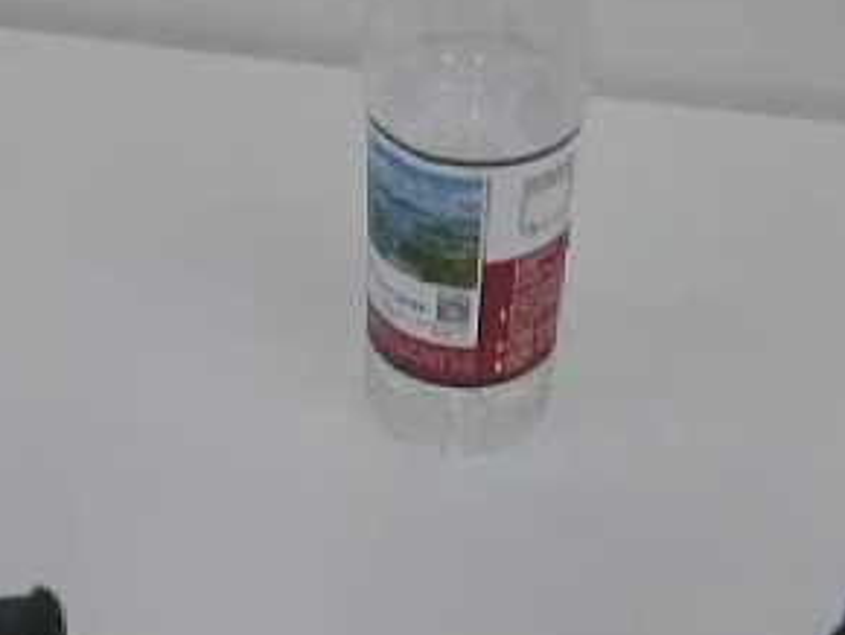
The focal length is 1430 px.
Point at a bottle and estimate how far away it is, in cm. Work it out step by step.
Location: (476, 36)
Opposite edges: (368, 96), (584, 96)
Span in pixels = 584 − 368 = 216 px
True span ≈ 5.9 cm
Depth = focal length × true span / span in pixels = 1430 × 5.9 / 216 = 39.1 cm
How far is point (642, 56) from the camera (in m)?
0.630
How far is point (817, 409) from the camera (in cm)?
48.9
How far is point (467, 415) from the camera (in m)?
0.457
